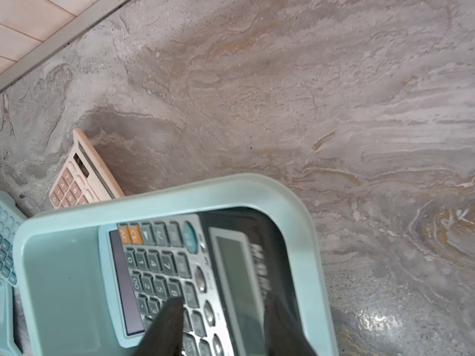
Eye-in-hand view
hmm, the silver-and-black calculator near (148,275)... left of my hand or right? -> left
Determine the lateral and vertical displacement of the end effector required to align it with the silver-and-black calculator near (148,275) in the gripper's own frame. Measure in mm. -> left by 65 / down by 81
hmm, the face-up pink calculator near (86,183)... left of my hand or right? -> left
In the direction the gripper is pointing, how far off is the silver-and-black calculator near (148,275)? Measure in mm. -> 87
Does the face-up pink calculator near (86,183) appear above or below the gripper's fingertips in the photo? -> above
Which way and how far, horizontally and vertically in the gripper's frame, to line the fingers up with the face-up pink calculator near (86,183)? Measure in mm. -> left by 184 / down by 77
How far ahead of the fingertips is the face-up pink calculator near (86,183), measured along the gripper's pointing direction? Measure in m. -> 0.221
